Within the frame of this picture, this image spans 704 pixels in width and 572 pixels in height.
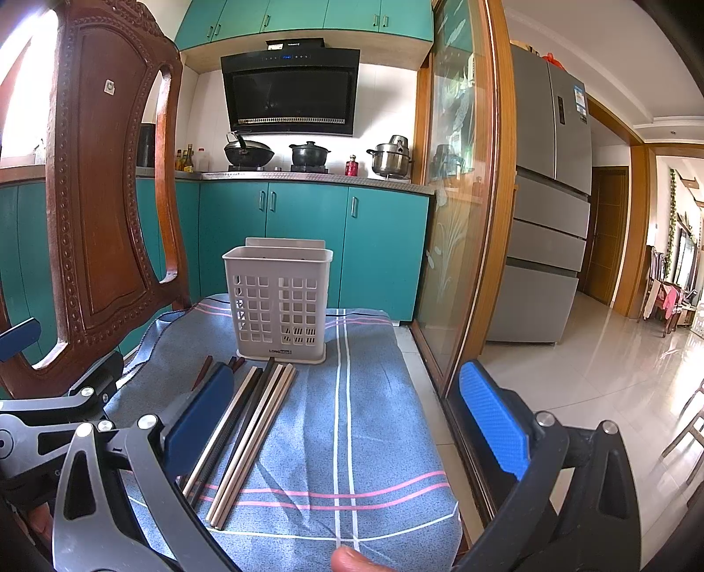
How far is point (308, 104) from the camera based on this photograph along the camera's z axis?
1457 mm

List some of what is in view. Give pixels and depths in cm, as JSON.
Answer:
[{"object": "white perforated utensil holder", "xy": [279, 304], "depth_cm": 34.3}, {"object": "blue striped cloth", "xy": [352, 396], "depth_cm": 28.7}, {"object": "fridge", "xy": [546, 198], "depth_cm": 109.2}]

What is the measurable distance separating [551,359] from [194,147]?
278.7cm

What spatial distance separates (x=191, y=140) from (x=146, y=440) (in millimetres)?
2249

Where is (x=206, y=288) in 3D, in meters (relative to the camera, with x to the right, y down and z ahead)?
(-0.830, 0.017, 1.432)

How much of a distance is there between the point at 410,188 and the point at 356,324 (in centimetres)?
102.2

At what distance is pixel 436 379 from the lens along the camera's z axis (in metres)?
1.002

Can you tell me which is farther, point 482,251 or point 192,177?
point 192,177

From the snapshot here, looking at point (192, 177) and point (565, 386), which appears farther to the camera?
point (192, 177)

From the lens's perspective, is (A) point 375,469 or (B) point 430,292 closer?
(A) point 375,469

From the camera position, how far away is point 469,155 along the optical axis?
884mm

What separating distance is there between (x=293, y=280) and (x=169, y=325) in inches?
9.44

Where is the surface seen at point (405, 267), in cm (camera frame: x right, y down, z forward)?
(29.5, -9.7, 140.1)

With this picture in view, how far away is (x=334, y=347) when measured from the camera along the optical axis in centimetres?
40.0

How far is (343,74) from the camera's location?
4.170 ft

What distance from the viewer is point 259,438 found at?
21.7cm

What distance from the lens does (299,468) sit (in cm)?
19.1

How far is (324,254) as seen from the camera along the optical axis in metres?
0.391
